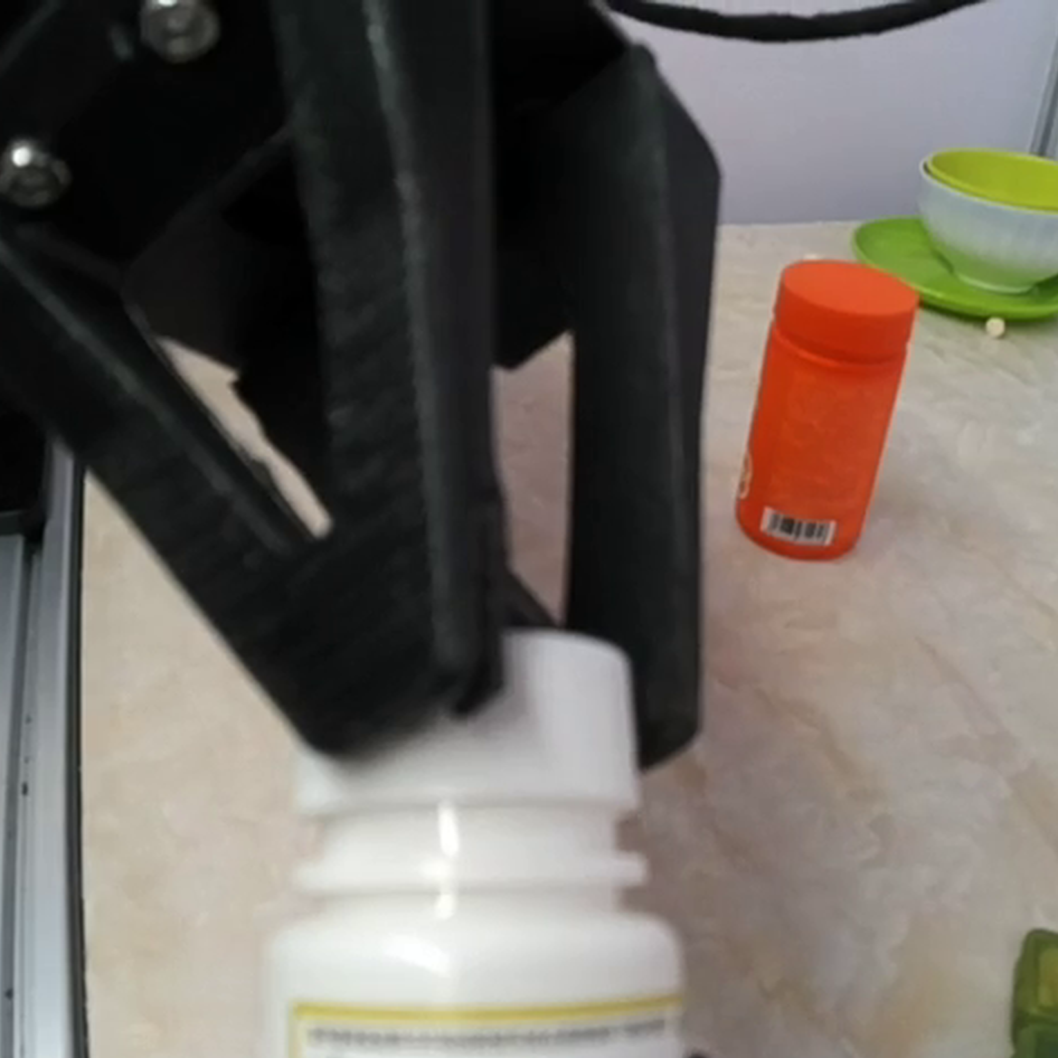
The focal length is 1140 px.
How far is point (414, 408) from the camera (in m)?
0.078
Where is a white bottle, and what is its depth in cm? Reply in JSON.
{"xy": [470, 945], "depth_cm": 7.4}
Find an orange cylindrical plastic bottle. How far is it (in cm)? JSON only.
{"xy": [842, 325], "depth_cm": 38.2}
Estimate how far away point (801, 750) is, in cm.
35.7
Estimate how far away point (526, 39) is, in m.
0.119
